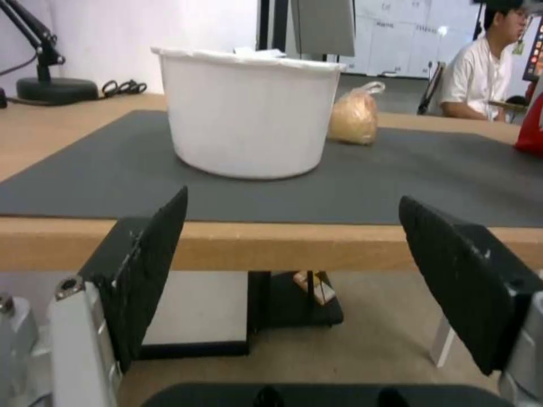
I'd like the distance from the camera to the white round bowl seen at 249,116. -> Roughly 0.262 metres.
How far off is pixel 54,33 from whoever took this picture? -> Roughly 0.702 metres.
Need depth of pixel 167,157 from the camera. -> Roughly 0.337 metres.
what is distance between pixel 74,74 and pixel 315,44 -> Roughly 1.537 metres.
